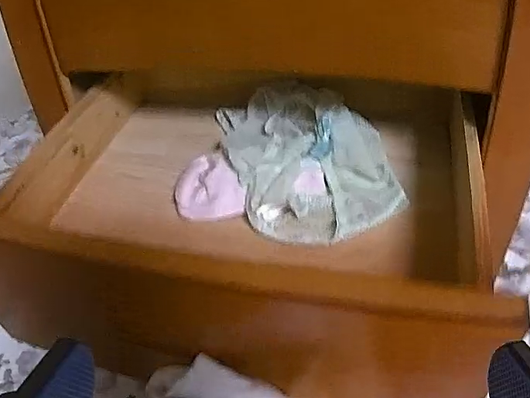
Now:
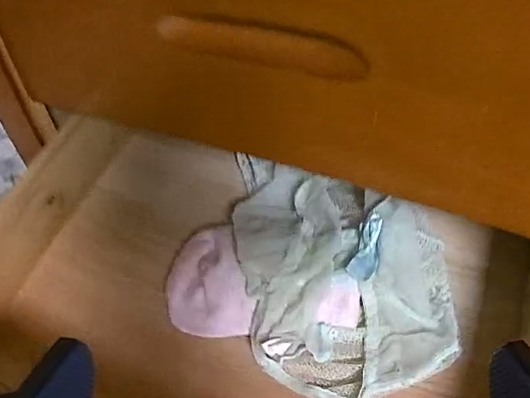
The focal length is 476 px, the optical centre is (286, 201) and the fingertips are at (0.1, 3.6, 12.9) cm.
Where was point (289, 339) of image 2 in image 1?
[275, 204]
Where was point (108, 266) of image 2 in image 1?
[126, 192]
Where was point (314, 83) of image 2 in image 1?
[272, 0]
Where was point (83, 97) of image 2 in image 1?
[113, 49]
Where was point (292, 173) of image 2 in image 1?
[261, 113]
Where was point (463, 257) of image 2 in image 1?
[399, 154]
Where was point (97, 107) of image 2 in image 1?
[120, 59]
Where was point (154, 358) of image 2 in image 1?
[172, 240]
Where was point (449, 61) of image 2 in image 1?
out of view
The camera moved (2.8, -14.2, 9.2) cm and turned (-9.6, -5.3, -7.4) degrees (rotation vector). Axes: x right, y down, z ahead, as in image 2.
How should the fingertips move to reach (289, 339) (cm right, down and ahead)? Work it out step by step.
Same point in image 1: (275, 204)
Lens distortion: small
Corrected for the turn = (275, 204) rotated by (9.6, 5.3, 7.4) degrees = (324, 125)
Disparity in y = 125 − 339 = -214 px
Pixels from centre = 125 − 201 = -76 px
Depth = (focal length × move down − pixels from centre × move ahead) / disparity = (476 × (-14.2) − (-76) × 9.2) / (-214) = (-6759.2 − (-699.2)) / (-214) = -6060 / (-214) = 28.3 cm
Right of the camera ≈ 0.1 cm
Down from the camera ≈ 8.4 cm
From the fingertips = (right, down, depth) − fingertips = (0.1, 8.4, 28.3) − (0.1, 3.6, 12.9) = (0.0, 4.8, 15.4) cm
Between the fingers? no
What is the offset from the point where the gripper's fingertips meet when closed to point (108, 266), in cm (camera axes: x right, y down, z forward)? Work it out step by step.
Same point in image 1: (126, 192)
Lens distortion: noticeable, but triangulation still works here
Corrected for the turn = (126, 192) rotated by (9.6, 5.3, 7.4) degrees = (178, 95)
Disparity in y = 95 − 266 = -171 px
Pixels from centre = 95 − 201 = -106 px
Depth = (focal length × move down − pixels from centre × move ahead) / disparity = (476 × (-14.2) − (-106) × 9.2) / (-171) = (-6759.2 − (-975.2)) / (-171) = -5784 / (-171) = 33.8 cm
Right of the camera ≈ -13.4 cm
Down from the camera ≈ 4.9 cm
From the fingertips = (right, down, depth) − fingertips = (-13.4, 4.9, 33.8) − (0.1, 3.6, 12.9) = (-13.5, 1.3, 20.9) cm
Between the fingers? no
